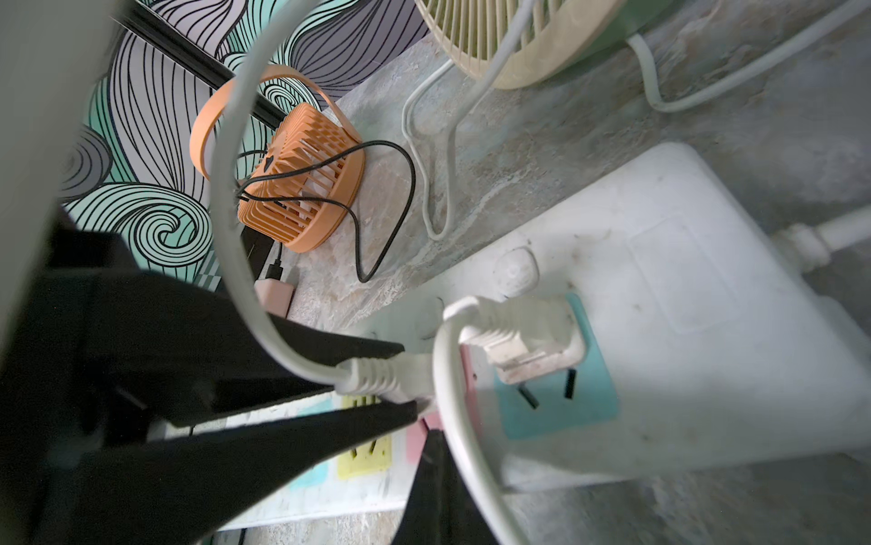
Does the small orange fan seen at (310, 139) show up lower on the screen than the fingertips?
no
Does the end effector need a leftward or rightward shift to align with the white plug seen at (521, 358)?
right
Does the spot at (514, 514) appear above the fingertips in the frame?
no
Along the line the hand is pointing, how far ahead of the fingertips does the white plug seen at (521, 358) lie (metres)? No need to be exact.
0.01 m
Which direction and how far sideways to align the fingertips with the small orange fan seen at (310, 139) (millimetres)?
left by 124 mm
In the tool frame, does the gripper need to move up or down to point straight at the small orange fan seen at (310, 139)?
up
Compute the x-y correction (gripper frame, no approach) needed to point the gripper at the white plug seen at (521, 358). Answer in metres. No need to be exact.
right by 0.02 m / up by 0.02 m
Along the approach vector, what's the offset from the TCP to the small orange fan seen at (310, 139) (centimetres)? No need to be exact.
24 cm
